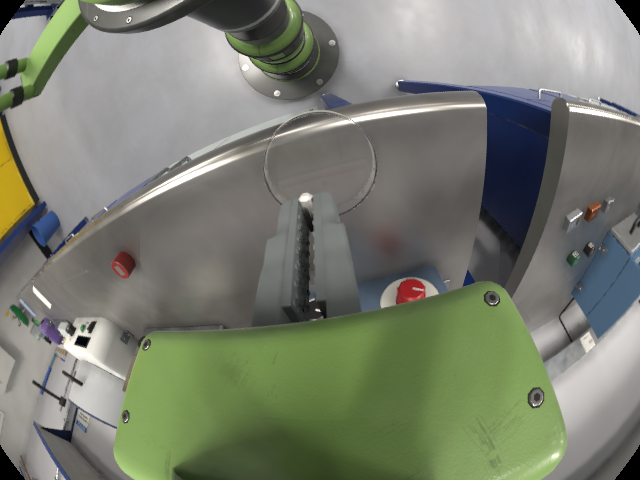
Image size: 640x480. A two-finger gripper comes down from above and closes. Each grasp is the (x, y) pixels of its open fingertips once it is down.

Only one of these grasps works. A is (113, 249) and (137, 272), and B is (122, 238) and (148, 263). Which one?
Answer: A

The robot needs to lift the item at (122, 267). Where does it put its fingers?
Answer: [[111, 248], [140, 273]]

